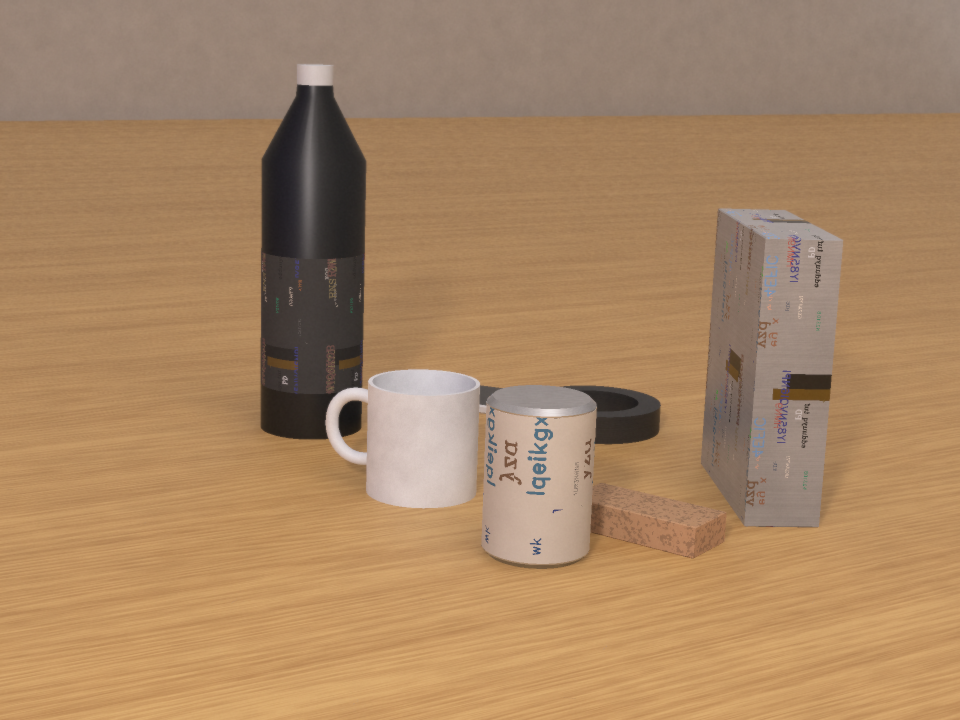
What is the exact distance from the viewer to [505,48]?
5.210 metres

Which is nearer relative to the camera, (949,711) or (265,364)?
(949,711)

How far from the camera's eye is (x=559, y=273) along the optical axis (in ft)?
7.315

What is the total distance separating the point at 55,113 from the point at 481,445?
3.442 meters

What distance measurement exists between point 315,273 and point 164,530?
0.295 m

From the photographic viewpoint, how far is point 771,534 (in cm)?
114.7

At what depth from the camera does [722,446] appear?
123.7 centimetres

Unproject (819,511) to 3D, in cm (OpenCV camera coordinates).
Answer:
(24.8, 11.1, 116.2)

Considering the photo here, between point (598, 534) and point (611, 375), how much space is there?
505 mm

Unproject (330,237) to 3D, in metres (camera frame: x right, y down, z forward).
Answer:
(-0.124, -0.101, 1.315)

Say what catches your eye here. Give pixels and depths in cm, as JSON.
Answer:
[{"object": "can", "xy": [538, 476], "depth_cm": 104.2}]

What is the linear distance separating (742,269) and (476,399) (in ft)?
0.722

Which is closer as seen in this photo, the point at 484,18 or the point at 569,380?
the point at 569,380

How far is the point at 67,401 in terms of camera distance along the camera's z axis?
1.446 meters

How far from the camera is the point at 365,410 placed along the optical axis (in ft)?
4.763

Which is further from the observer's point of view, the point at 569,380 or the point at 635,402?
the point at 569,380

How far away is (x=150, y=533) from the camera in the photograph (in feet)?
3.617

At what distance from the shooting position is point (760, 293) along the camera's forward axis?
44.33 inches
